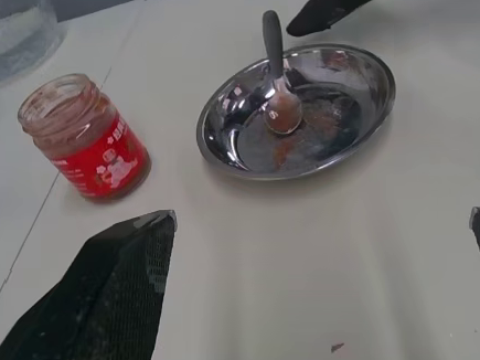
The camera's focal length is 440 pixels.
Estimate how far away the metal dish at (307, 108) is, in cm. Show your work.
Real size: about 14.3 cm
Edges: (199, 148), (393, 78)
Apparent size = sqrt((393 - 199)^2 + (148 - 78)^2) = 206 px
Depth = focal length * real size / apparent size = 440 * 14.3 / 206 = 30.5 cm
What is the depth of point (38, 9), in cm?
61.0
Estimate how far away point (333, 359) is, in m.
0.207
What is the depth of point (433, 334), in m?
0.203
